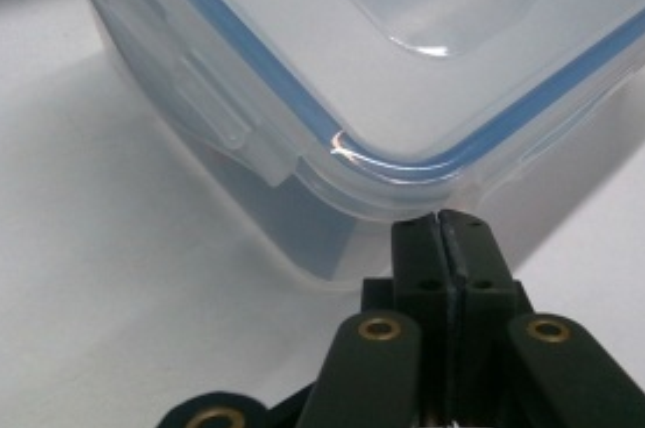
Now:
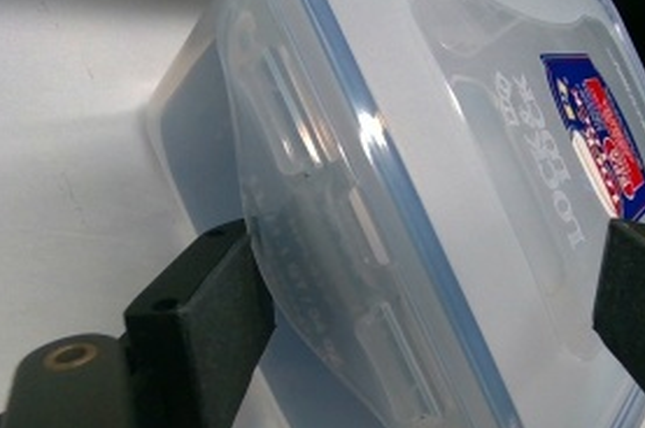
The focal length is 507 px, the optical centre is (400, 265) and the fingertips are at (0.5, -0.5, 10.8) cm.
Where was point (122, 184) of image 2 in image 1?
[106, 103]
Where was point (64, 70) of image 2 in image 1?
[46, 38]
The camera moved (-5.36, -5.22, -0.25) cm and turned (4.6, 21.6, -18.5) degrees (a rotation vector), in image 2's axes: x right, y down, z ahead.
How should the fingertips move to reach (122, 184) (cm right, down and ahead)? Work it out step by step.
Match in image 1: (106, 103)
Lens distortion: small
With the camera's turn undone = (106, 103) rotated by (-4.6, -21.6, 18.5) degrees = (-121, -47)
Disparity in x = -121 - 122 = -243 px
Pixels from centre = -121 - 400 = -521 px
Depth = (focal length · move right - pixels from centre · move ahead) / disparity = (507 · (-5.36) - (-521) · (-0.25)) / (-243) = (-2717.52 - 130.25) / (-243) = -2847.77 / (-243) = 11.7 cm
Right of the camera = (x - centre x) · depth / focal length = (122 - 400) · 11.7 / 507 = -6.4 cm
Down from the camera = (y - centre y) · depth / focal length = (184 - 265) · 11.7 / 507 = -1.9 cm
Offset = (right, down, depth) - fingertips = (-6.4, -1.9, 11.7) - (0.5, -0.5, 10.8) = (-6.9, -1.4, 0.9) cm
Is that point where the fingertips would close? no
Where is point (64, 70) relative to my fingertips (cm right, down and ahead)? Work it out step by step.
Match in image 1: (46, 38)
Lens distortion: small
With the camera's turn undone = (46, 38) rotated by (-4.6, -21.6, 18.5) degrees = (-183, -165)
Disparity in x = -183 - 64 = -247 px
Pixels from centre = -183 - 400 = -583 px
Depth = (focal length · move right - pixels from centre · move ahead) / disparity = (507 · (-5.36) - (-583) · (-0.25)) / (-247) = (-2717.52 - 145.75) / (-247) = -2863.27 / (-247) = 11.6 cm
Right of the camera = (x - centre x) · depth / focal length = (64 - 400) · 11.6 / 507 = -7.7 cm
Down from the camera = (y - centre y) · depth / focal length = (70 - 265) · 11.6 / 507 = -4.5 cm
Offset = (right, down, depth) - fingertips = (-7.7, -4.5, 11.6) - (0.5, -0.5, 10.8) = (-8.2, -4.0, 0.8) cm
Is that point where the fingertips would close? no
